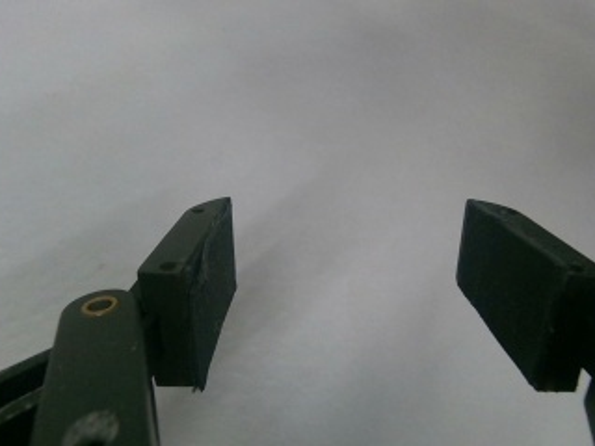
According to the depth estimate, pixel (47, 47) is 15.2 cm from the camera.
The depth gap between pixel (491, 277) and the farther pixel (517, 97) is 12.9 cm.
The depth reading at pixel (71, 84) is 14.9 cm.
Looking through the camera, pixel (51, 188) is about 13.3 cm away.
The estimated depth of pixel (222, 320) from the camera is 9.1 cm.
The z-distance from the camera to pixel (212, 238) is 8.6 cm.
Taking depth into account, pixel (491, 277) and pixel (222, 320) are 6.1 cm apart.
